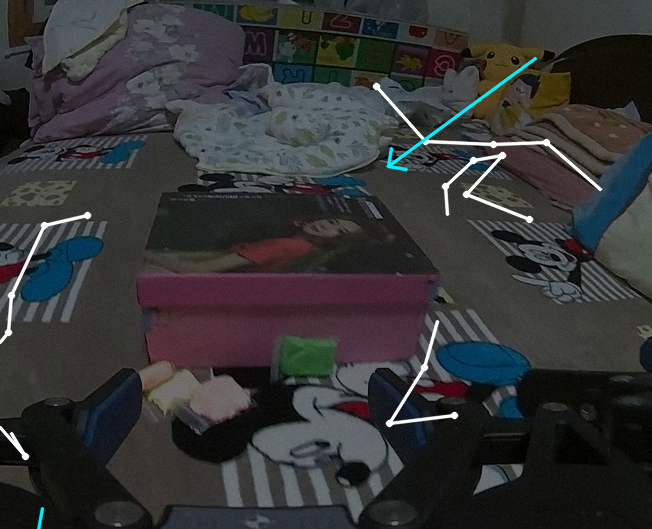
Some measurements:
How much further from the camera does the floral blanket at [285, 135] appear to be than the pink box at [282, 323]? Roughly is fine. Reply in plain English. 68 centimetres more distance.
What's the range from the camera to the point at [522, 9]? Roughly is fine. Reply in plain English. Roughly 187 centimetres.
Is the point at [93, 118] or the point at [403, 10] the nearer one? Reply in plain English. It looks like the point at [93, 118] is nearer.
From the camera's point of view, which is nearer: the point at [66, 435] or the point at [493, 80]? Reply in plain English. It looks like the point at [66, 435] is nearer.
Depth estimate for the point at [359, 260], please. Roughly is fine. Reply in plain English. The camera is 45 centimetres from the point at [359, 260].
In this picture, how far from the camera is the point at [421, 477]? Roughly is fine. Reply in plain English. Its depth is about 7 centimetres.
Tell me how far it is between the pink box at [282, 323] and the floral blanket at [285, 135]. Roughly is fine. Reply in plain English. roughly 78 centimetres
